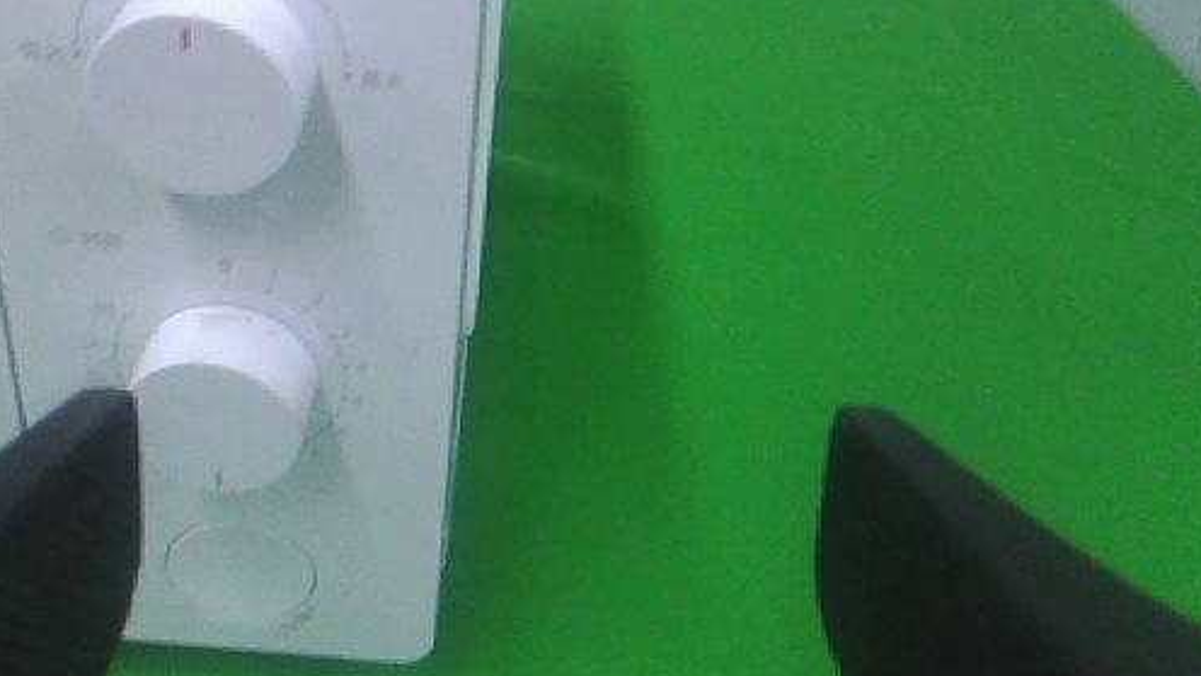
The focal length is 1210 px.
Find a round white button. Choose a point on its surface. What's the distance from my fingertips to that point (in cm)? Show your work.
Where the fingertips would meet: pixel (497, 482), depth: about 12.0 cm
Round white button: pixel (199, 76), depth: about 19.9 cm
Ahead = object depth - fingertip depth = 19.9 - 12.0 = 7.9 cm
Right of the fingertips: about -4.9 cm
Down from the fingertips: about -4.6 cm
Total distance = sqrt(ahead^2 + right^2 + down^2) = sqrt(7.9^2 + (-4.9)^2 + (-4.6)^2) = 10.4 cm
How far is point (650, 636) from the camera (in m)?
0.328
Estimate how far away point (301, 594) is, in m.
0.284
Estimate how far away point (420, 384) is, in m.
0.253
